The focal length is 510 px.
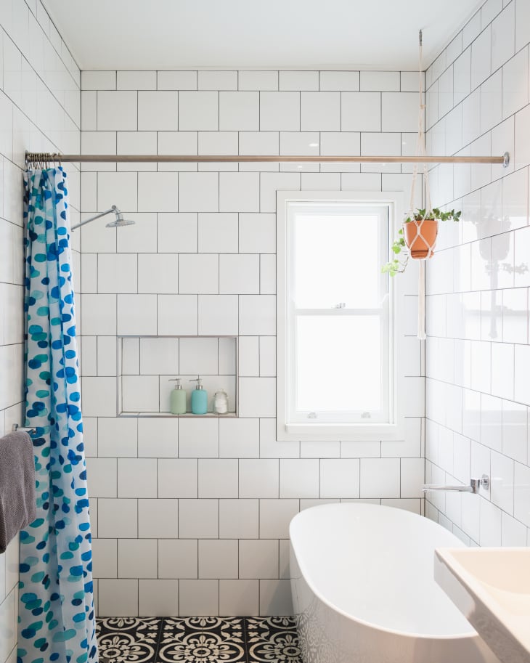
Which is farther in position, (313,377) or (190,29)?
(313,377)

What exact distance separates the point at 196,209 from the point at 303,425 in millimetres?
1269

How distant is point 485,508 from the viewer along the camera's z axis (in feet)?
6.82

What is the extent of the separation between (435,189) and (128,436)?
6.72 feet

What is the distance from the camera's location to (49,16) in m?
2.25

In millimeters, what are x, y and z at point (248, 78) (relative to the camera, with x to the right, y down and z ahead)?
(-86, -1337, 2684)

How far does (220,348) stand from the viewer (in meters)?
2.79

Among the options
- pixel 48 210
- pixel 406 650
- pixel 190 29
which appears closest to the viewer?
pixel 406 650

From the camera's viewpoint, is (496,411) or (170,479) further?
(170,479)

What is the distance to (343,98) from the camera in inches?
106

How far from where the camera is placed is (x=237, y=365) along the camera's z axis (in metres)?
2.69

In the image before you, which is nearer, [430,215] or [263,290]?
[430,215]

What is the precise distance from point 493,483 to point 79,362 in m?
2.04

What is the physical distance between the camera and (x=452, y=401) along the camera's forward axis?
7.88 feet

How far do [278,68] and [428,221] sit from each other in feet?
4.10

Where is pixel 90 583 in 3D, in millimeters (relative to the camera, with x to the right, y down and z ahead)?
(-700, 1010, 2039)

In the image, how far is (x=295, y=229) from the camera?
2809mm

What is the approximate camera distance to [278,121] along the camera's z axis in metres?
2.69

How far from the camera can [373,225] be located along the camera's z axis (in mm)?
2836

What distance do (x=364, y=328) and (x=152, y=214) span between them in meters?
1.30

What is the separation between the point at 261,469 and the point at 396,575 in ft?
2.72

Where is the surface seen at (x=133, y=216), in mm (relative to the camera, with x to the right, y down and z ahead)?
(-690, -608, 2678)

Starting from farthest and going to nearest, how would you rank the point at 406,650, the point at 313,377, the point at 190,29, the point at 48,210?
the point at 313,377 → the point at 190,29 → the point at 48,210 → the point at 406,650
